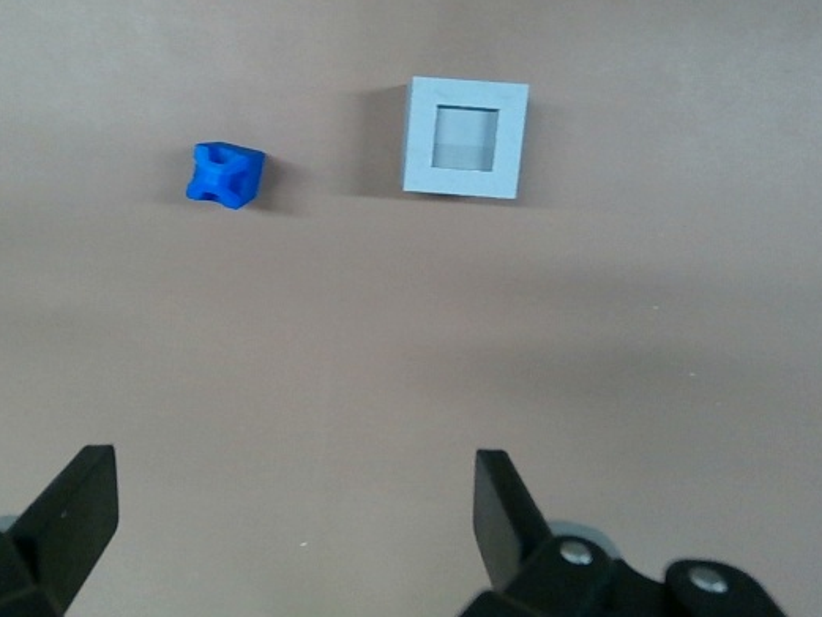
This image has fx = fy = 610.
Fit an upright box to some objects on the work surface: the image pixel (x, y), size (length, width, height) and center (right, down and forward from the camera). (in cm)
1. small blue plastic block: [226, 174]; [4.9, 4.8, 9.4]; [-15.1, -11.3, 49.5] cm

